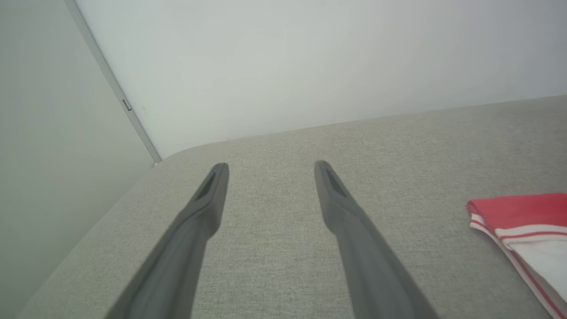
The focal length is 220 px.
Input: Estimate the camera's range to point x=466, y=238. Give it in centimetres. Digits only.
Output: 19.2
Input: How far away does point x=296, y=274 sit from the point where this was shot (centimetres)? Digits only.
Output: 20.1
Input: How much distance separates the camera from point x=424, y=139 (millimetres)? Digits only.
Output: 336
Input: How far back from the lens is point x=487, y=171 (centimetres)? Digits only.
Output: 25.1
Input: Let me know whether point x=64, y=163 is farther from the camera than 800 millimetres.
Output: no
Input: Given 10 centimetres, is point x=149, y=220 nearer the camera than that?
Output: no
